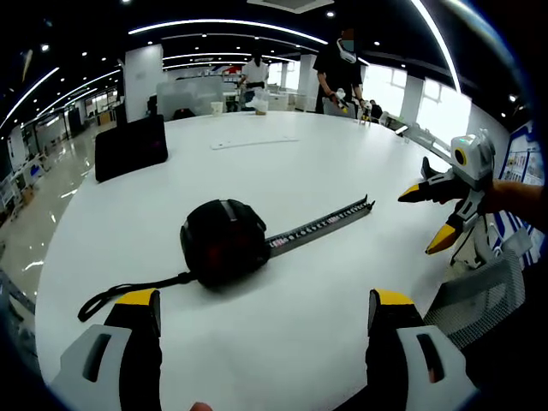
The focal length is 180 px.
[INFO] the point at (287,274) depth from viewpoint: 21.2 centimetres
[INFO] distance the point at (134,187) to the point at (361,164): 63.5 centimetres
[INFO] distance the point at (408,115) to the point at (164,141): 549.4 centimetres
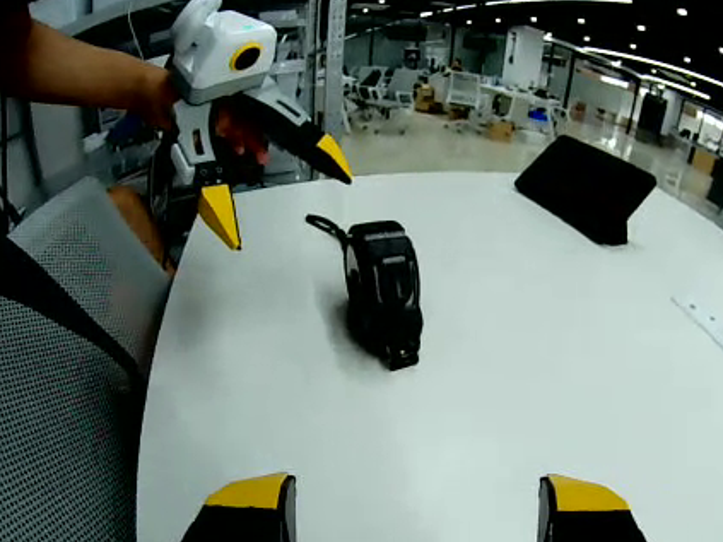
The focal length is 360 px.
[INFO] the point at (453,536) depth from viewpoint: 15.7 centimetres
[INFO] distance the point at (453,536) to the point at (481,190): 53.8 centimetres
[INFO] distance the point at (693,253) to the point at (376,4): 613.9 centimetres
